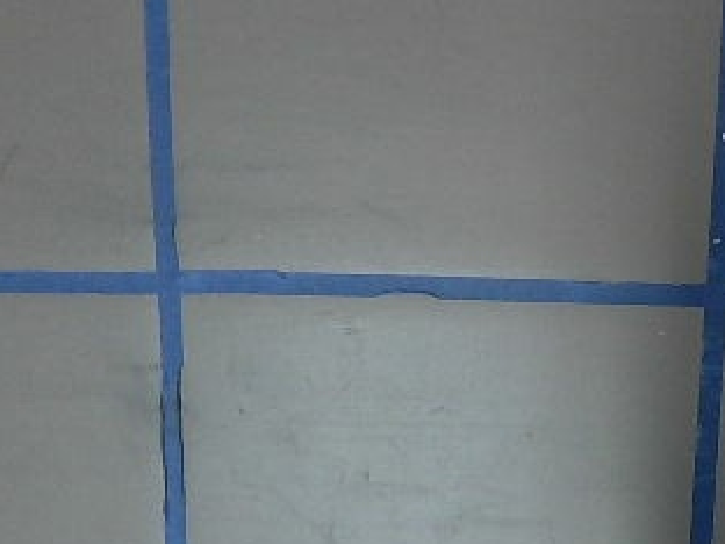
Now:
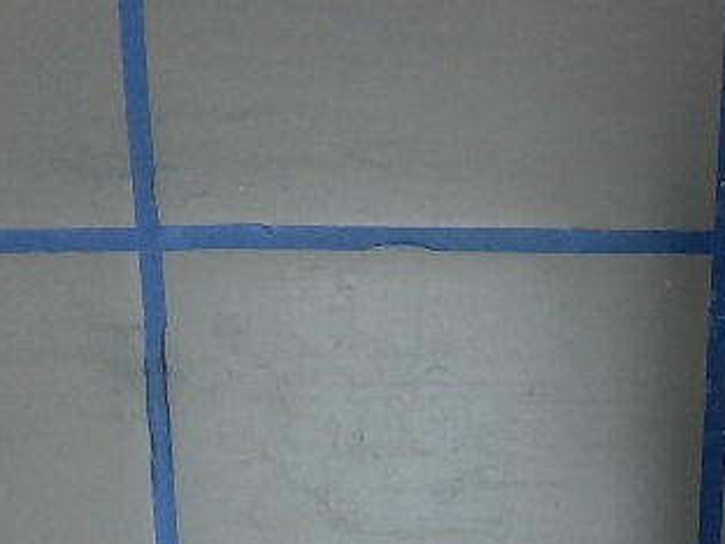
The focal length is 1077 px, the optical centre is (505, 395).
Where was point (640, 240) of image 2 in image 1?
[636, 292]
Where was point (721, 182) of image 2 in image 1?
[713, 239]
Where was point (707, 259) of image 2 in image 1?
[699, 311]
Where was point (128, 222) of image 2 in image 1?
[149, 266]
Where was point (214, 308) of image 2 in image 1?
[229, 349]
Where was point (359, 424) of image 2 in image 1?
[364, 462]
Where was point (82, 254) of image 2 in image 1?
[103, 296]
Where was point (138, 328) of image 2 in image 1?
[155, 367]
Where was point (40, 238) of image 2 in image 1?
[64, 280]
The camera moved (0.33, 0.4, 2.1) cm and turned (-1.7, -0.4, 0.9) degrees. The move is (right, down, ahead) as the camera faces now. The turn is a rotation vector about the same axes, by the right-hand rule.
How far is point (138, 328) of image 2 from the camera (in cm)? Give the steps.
Match in image 1: (155, 367)
Lens distortion: small
With the camera's turn undone = (155, 367) rotated by (1.7, 0.4, -0.9) degrees = (162, 341)
Shift in x = 162 - 138 = 24 px
Pixels from centre = 162 - 505 = -343 px
Depth = (focal length · move right - pixels from centre · move ahead) / shift = (1077 · 0.33 - (-343) · 2.1) / 24 = (355.41 - (-720.3)) / 24 = 1075.71 / 24 = 44.8 cm
